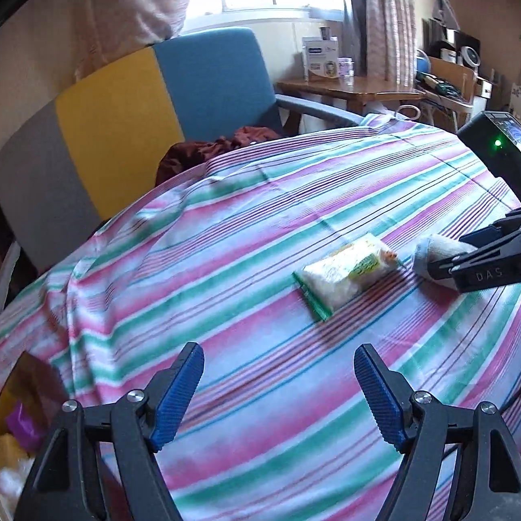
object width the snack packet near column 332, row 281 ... 0.045m
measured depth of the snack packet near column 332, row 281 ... 0.210m
